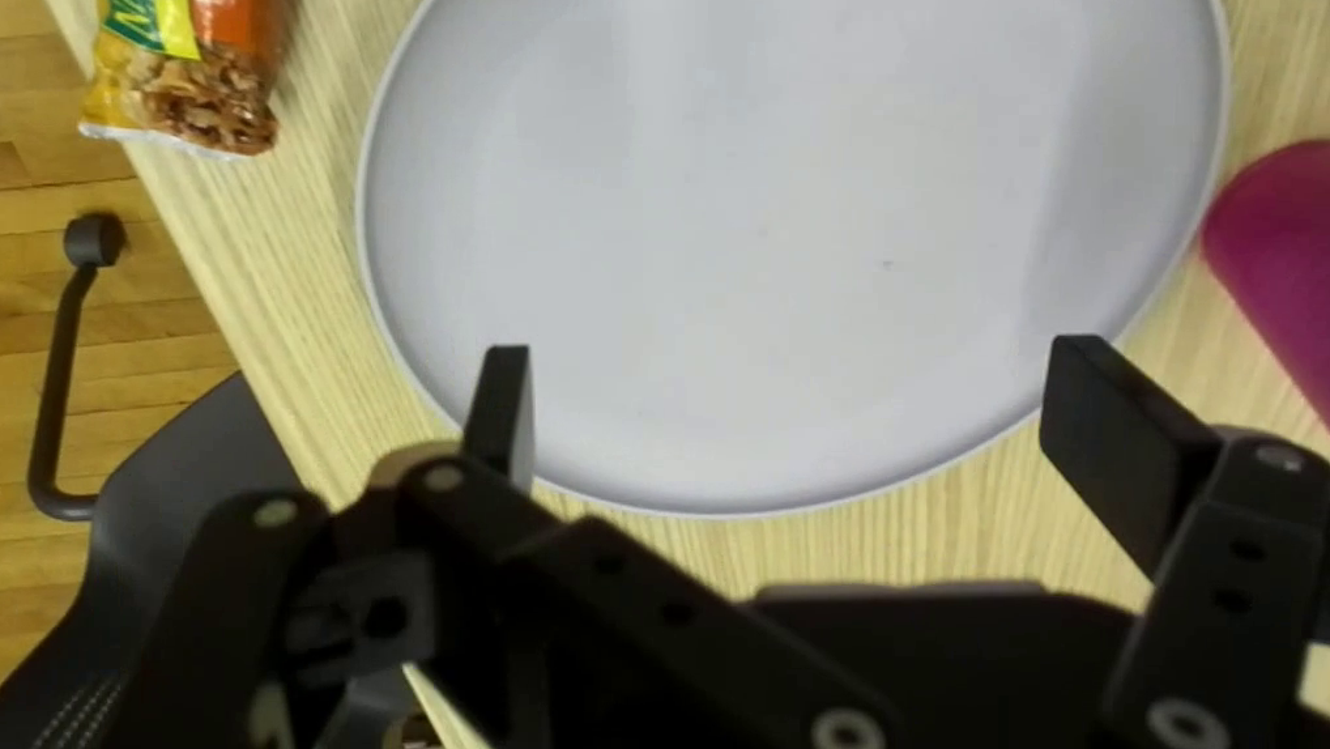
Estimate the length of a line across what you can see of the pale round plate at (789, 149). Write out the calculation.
True size ≈ 25.8 cm
Edges: (362, 164), (1215, 164)
Size in the image = 1215 − 362 = 853 px
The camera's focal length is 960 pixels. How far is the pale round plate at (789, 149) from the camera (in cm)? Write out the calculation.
Depth = focal length × true size / size in the image = 960 × 25.8 / 853 = 29.0 cm
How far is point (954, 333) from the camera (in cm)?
34.0
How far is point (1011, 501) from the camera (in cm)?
40.0
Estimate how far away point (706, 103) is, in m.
0.280
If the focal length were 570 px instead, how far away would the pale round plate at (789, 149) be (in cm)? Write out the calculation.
Depth = focal length × true size / size in the image = 570 × 25.8 / 853 = 17.2 cm
